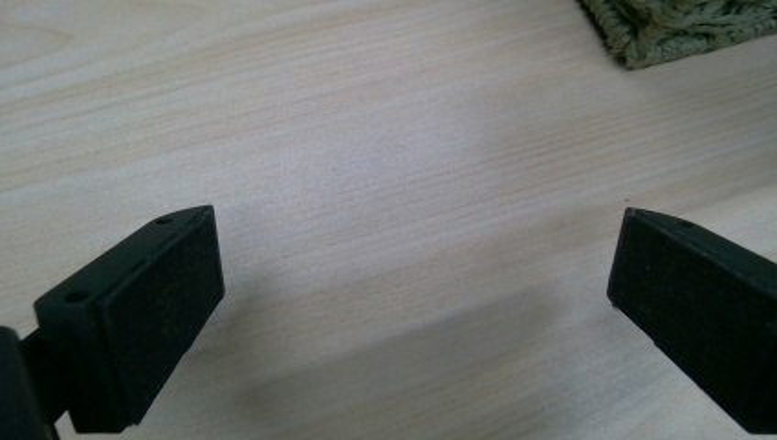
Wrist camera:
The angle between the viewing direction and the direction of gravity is 18°.
